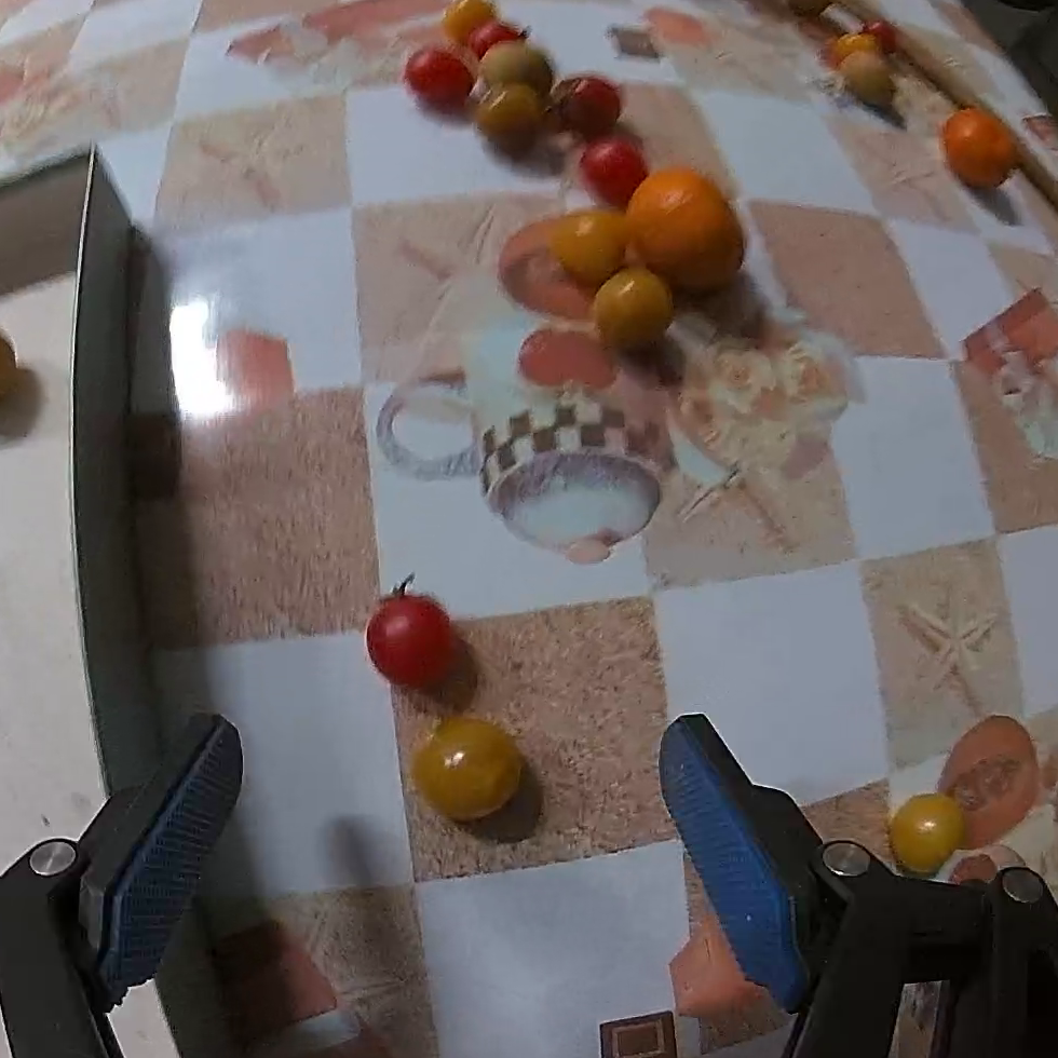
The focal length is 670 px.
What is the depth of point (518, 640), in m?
0.157
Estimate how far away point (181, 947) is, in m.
0.119
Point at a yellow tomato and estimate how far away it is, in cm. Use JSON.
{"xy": [465, 764], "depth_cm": 13.3}
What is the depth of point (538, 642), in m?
0.157
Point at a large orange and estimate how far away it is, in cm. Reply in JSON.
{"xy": [685, 229], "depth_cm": 15.4}
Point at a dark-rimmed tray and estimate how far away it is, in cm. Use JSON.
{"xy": [107, 458], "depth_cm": 14.8}
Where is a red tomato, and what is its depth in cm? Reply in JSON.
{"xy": [409, 637], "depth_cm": 14.1}
